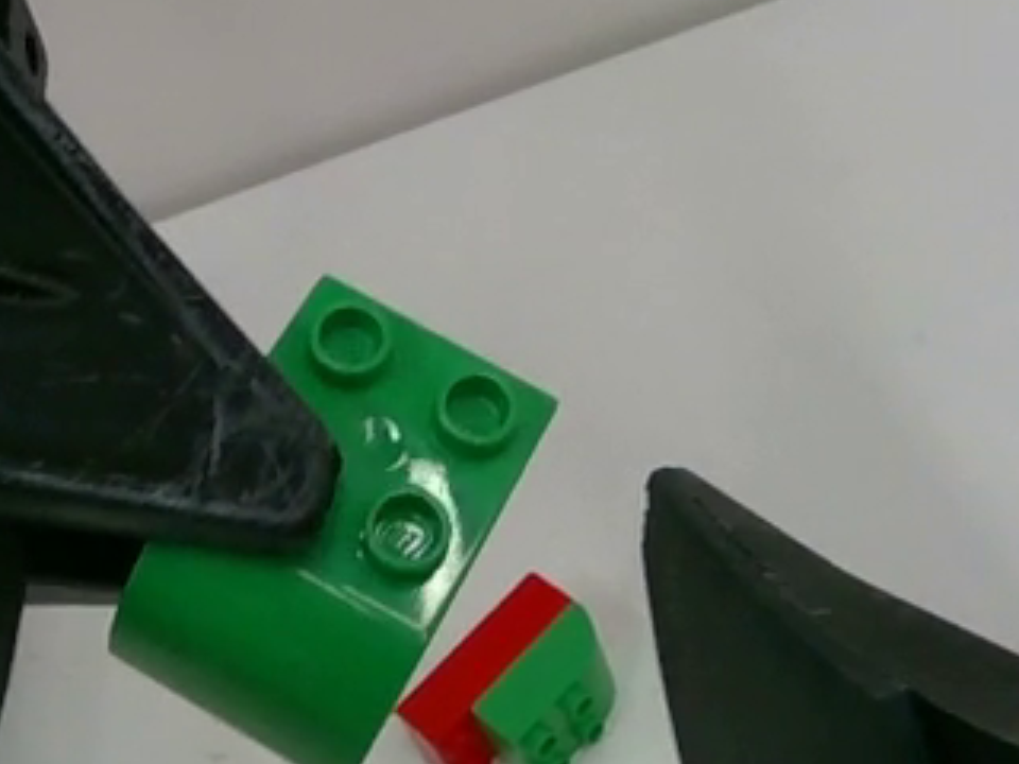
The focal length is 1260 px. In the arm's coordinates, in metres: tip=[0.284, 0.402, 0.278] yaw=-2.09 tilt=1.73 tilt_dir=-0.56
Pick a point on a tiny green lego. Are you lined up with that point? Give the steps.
Tiny green lego: at (297, 647)
Going straight down, the gripper lands at: (335, 502)
Gap right in the picture ≈ -0.001 m
Gap up in the picture ≈ -0.026 m
Picture right, in the arm's axes = (cos(yaw), sin(yaw)) = (cos(-2.09), sin(-2.09)) = (-0.496, -0.868)
Picture up, in the arm's axes = (-sin(yaw), cos(yaw)) = (0.868, -0.496)
Move = gap right × picture right + gap up × picture up = -0.001 × (-0.496, -0.868) + (-0.026) × (0.868, -0.496) = (-0.022, 0.014) m
Goal = tip + move = (0.284, 0.402) + (-0.022, 0.014) = (0.262, 0.416) m
Length of the move = √((-0.022)² + 0.014²) = 0.026 m
Lined up (within 0.02 m)? 0.026 ≥ 0.02, so no
